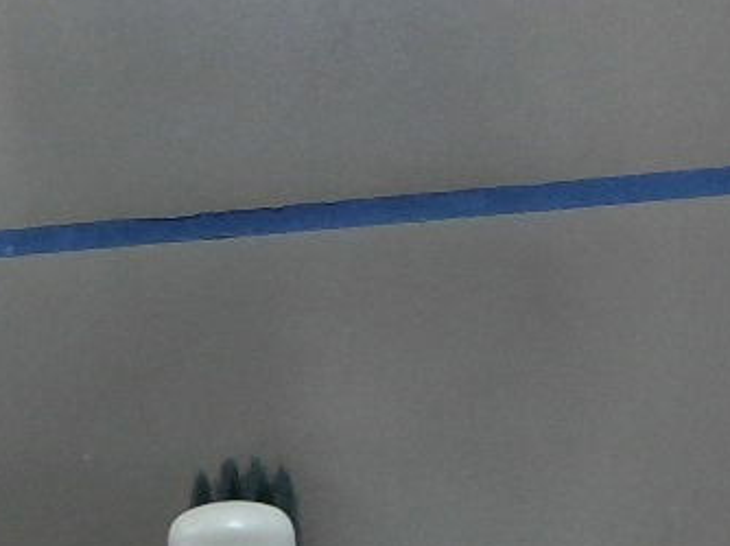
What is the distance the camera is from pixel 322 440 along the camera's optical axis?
36.0cm

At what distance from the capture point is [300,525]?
359 mm

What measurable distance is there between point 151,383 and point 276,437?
4.9 centimetres

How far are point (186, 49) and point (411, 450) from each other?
0.544ft

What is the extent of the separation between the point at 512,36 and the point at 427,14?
1.24 inches

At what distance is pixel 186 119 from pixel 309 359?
9.8 cm

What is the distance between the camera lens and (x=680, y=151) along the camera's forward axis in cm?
36.6

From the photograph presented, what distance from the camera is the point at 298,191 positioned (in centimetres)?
36.3

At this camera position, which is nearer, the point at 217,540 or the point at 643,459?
the point at 217,540

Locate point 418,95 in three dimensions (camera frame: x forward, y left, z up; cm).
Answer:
(36.5, -1.9, 6.4)

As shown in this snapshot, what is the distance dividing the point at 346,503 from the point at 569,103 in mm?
162

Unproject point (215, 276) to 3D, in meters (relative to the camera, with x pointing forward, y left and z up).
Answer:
(0.361, 0.054, -0.001)

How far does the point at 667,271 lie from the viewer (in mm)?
365

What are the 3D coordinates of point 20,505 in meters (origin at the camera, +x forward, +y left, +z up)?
(0.357, 0.124, -0.084)

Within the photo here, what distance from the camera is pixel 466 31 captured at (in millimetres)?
366

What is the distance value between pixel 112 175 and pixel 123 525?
126 mm

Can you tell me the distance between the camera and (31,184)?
0.361 meters

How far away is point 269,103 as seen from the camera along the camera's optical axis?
1.193 feet

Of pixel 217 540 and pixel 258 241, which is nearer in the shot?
pixel 217 540

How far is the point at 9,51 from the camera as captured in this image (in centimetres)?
36.2
